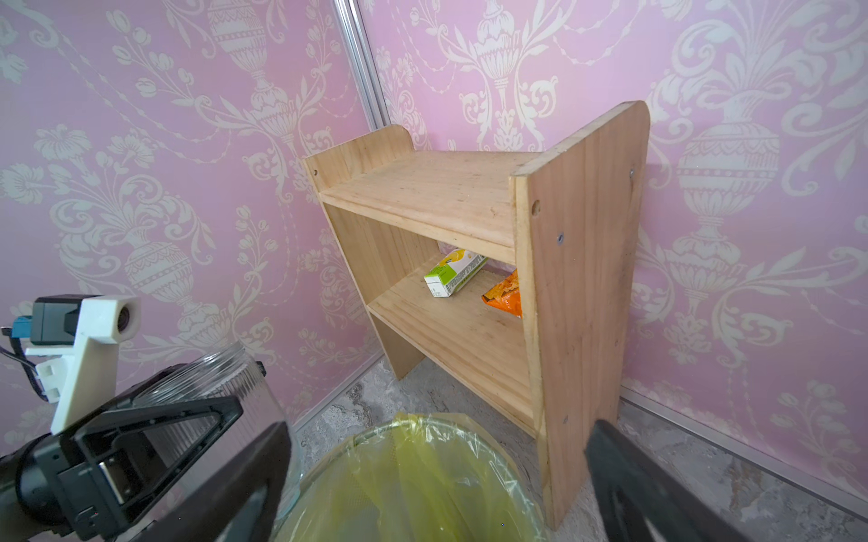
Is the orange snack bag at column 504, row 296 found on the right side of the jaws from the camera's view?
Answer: yes
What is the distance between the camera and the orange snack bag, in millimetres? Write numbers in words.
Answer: four hundred fifty-six millimetres
